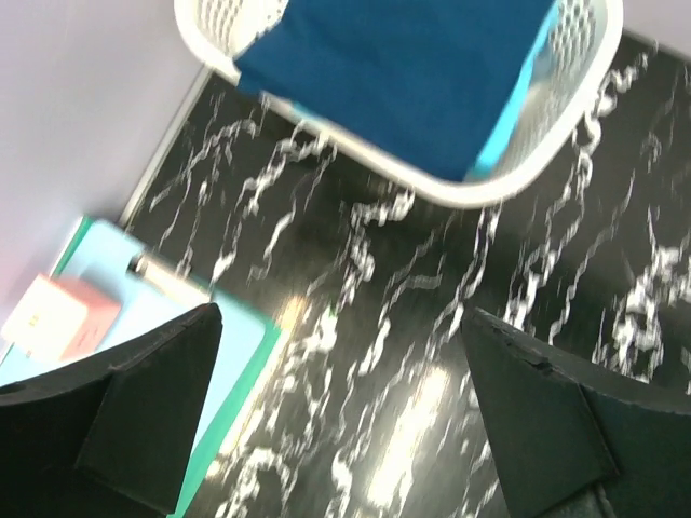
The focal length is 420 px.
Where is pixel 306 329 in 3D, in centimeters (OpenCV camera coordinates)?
(-4.1, 6.7, 42.2)

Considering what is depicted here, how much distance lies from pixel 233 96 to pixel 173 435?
1.340ft

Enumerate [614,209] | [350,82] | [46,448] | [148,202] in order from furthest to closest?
[148,202], [614,209], [350,82], [46,448]

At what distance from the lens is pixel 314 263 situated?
16.76 inches

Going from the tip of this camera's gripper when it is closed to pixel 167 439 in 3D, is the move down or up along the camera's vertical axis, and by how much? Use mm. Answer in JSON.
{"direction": "down", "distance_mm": 26}

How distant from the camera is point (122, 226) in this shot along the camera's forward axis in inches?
17.48

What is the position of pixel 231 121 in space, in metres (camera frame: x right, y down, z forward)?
(-0.122, -0.150, 0.443)

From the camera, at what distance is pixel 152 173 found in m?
0.45

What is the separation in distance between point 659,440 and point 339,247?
1.227 ft

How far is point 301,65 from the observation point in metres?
0.34

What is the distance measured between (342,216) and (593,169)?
252mm

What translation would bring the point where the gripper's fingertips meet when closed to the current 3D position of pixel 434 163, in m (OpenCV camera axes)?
(0.072, -0.099, 0.189)

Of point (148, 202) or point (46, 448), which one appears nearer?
point (46, 448)

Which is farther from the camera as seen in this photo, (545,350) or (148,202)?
(148,202)

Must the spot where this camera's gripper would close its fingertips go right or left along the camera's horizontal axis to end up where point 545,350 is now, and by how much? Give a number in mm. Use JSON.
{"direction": "right", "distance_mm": 50}

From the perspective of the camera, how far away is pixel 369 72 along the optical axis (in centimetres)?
34.8

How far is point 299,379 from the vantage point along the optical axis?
419 mm

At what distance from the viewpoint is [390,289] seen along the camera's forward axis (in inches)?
16.47

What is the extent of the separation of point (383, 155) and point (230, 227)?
0.18m

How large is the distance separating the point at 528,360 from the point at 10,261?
0.45m

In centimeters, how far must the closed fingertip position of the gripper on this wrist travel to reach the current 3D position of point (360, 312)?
27.2

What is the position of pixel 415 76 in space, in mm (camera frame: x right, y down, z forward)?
(56, -155, 346)

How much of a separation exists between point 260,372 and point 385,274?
0.16m

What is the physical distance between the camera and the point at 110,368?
86 millimetres

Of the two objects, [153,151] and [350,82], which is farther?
[153,151]

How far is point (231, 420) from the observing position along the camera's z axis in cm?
41.9

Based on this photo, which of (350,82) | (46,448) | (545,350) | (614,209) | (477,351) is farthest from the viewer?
(614,209)
